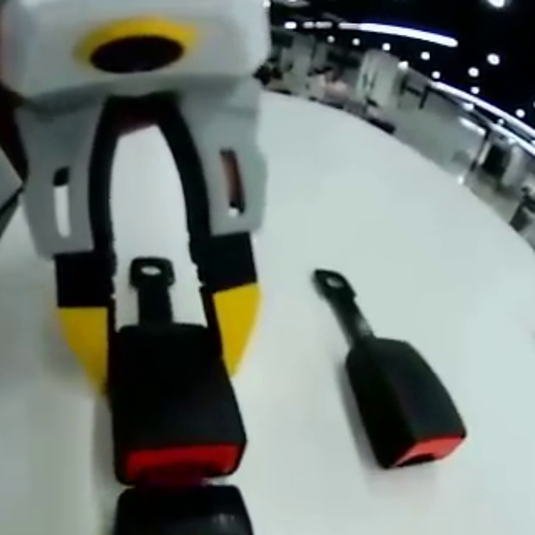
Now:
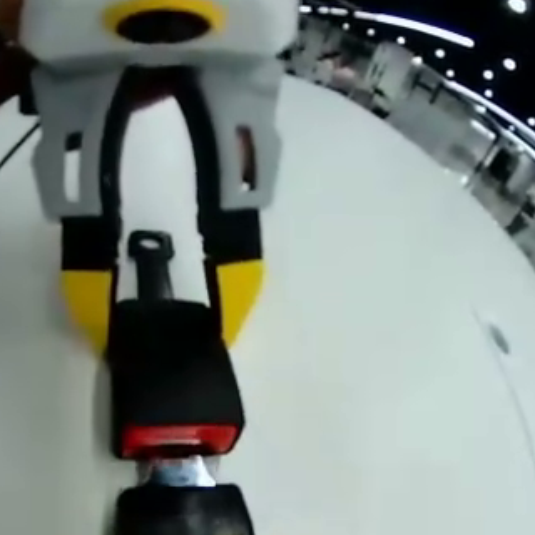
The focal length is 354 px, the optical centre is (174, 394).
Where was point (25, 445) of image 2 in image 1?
[298, 469]
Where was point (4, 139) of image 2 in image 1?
hidden
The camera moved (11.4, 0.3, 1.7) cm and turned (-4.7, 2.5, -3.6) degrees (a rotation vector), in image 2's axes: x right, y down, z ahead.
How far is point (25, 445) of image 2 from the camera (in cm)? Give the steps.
Same point in image 1: (298, 469)
Lens distortion: too large to triangulate
Depth: about 14.5 cm
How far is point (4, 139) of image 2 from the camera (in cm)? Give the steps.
Same point in image 1: hidden, so can't triangulate
Depth: about 29.5 cm
